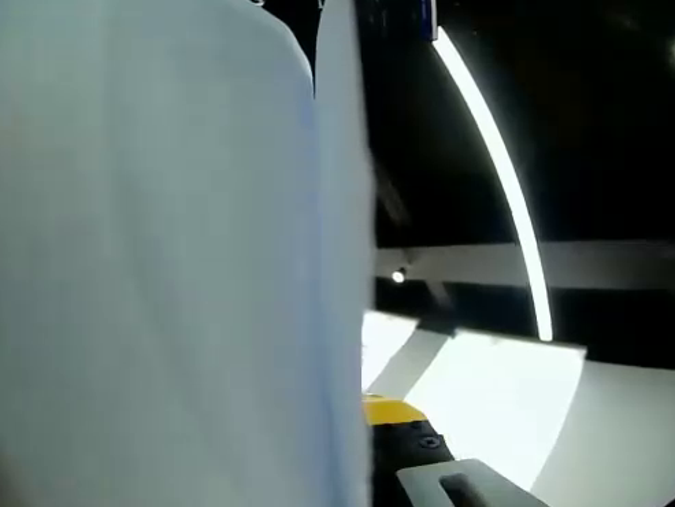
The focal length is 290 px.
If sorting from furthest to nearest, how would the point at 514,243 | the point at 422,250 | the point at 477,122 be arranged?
the point at 422,250 > the point at 514,243 > the point at 477,122

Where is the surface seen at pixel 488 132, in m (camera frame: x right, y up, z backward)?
(0.929, 0.758, -1.509)

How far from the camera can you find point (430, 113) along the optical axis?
2.143 meters

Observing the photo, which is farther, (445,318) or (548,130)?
(445,318)

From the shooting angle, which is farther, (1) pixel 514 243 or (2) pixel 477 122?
(1) pixel 514 243

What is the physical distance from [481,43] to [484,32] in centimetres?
9.8

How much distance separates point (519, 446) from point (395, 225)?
8.787 feet

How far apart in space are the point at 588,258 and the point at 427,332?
7.808 feet

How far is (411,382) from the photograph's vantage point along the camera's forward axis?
311.9 cm

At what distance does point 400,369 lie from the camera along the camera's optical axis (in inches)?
133.84

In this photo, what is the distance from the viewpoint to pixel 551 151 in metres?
1.657

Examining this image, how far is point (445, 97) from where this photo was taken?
76.95 inches

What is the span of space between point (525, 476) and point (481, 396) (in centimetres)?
105.5

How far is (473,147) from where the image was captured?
2.068m

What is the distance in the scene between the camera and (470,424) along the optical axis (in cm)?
225.2

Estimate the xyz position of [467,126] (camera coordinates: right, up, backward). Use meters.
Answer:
(1.033, 1.019, -1.992)

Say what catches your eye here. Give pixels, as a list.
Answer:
- large white sheet [140, 287]

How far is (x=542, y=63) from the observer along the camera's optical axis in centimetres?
129.6
